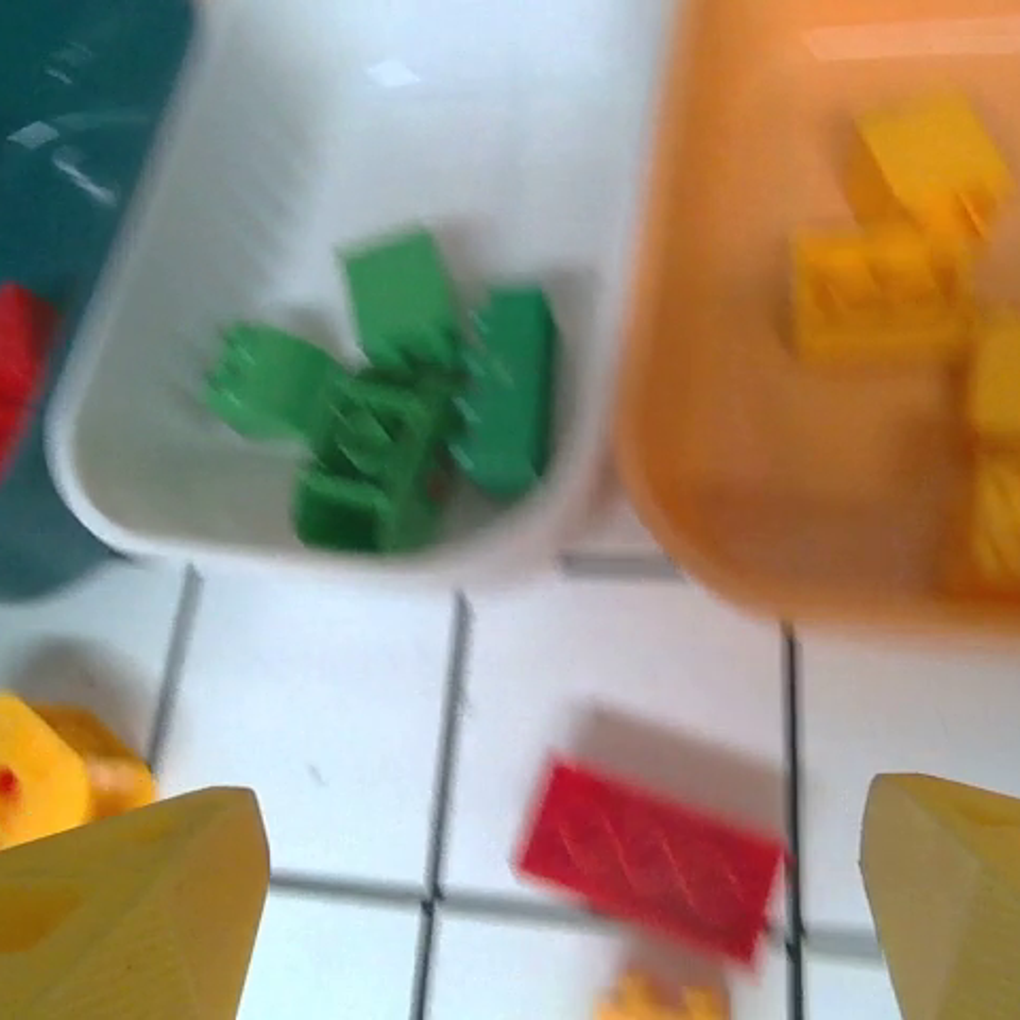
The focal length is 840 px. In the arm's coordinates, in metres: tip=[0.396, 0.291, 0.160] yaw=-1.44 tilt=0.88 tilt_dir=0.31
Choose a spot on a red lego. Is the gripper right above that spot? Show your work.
Red lego: at (653, 861)
Where the gripper would land: (669, 852)
Gap right in the image ≈ -0.004 m
Gap up in the image ≈ -0.001 m
Image right, in the arm's axes = (cos(yaw), sin(yaw)) = (cos(-1.44), sin(-1.44)) = (0.130, -0.991)
Image up, in the arm's axes = (-sin(yaw), cos(yaw)) = (0.991, 0.130)
Move = gap right · image right + gap up · image up = -0.004 · (0.130, -0.991) + (-0.001) · (0.991, 0.130) = (-0.002, 0.004) m
Target = tip + move = (0.396, 0.291) + (-0.002, 0.004) = (0.394, 0.295) m
Distance to move = √((-0.002)² + 0.004²) = 0.004 m
Lined up (within 0.02 m)? 0.004 < 0.02, so yes
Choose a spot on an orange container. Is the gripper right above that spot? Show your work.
Orange container: at (800, 487)
Where the gripper would land: (669, 852)
Gap right in the image ≈ 0.044 m
Gap up in the image ≈ 0.102 m
Image right, in the arm's axes = (cos(yaw), sin(yaw)) = (cos(-1.44), sin(-1.44)) = (0.130, -0.991)
Image up, in the arm's axes = (-sin(yaw), cos(yaw)) = (0.991, 0.130)
Move = gap right · image right + gap up · image up = 0.044 · (0.130, -0.991) + 0.102 · (0.991, 0.130) = (0.107, -0.030) m
Target = tip + move = (0.396, 0.291) + (0.107, -0.030) = (0.503, 0.261) m
Distance to move = √(0.107² + (-0.030)²) = 0.111 m
Lined up (within 0.02 m)? 0.111 ≥ 0.02, so no
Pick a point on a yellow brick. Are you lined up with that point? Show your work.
Yellow brick: at (927, 164)
Where the gripper would land: (669, 852)
Gap right in the image ≈ 0.090 m
Gap up in the image ≈ 0.186 m
Image right, in the arm's axes = (cos(yaw), sin(yaw)) = (cos(-1.44), sin(-1.44)) = (0.130, -0.991)
Image up, in the arm's axes = (-sin(yaw), cos(yaw)) = (0.991, 0.130)
Move = gap right · image right + gap up · image up = 0.090 · (0.130, -0.991) + 0.186 · (0.991, 0.130) = (0.196, -0.065) m
Target = tip + move = (0.396, 0.291) + (0.196, -0.065) = (0.592, 0.226) m
Distance to move = √(0.196² + (-0.065)²) = 0.206 m
Lined up (within 0.02 m)? 0.206 ≥ 0.02, so no
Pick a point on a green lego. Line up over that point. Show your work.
Green lego: at (398, 277)
Where the gripper would land: (669, 852)
Gap right in the image ≈ -0.074 m
Gap up in the image ≈ 0.174 m
Image right, in the arm's axes = (cos(yaw), sin(yaw)) = (cos(-1.44), sin(-1.44)) = (0.130, -0.991)
Image up, in the arm's axes = (-sin(yaw), cos(yaw)) = (0.991, 0.130)
Move = gap right · image right + gap up · image up = -0.074 · (0.130, -0.991) + 0.174 · (0.991, 0.130) = (0.163, 0.096) m
Target = tip + move = (0.396, 0.291) + (0.163, 0.096) = (0.559, 0.387) m
Distance to move = √(0.163² + 0.096²) = 0.189 m
Lined up already (within 0.02 m)? 0.189 ≥ 0.02, so no
